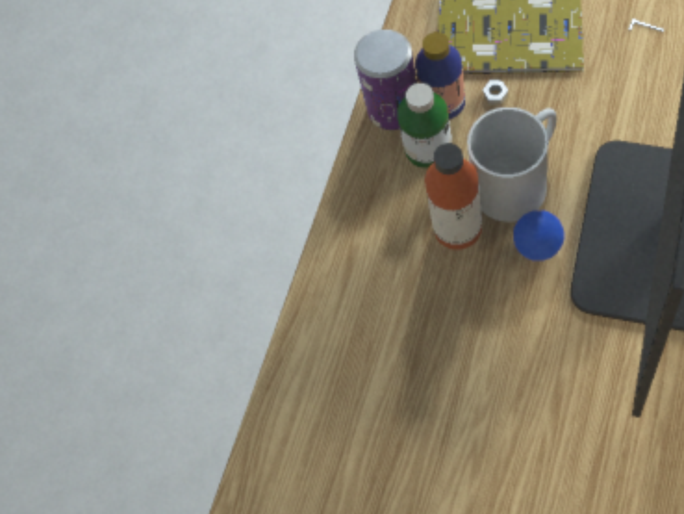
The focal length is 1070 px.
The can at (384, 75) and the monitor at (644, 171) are 1.0 feet apart.
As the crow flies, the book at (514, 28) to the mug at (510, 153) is 0.6 feet.
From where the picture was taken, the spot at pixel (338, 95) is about 7.8 feet away.
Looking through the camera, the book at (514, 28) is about 4.3 feet away.
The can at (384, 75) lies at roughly 3.9 feet from the camera.
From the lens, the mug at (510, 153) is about 4.1 feet away.
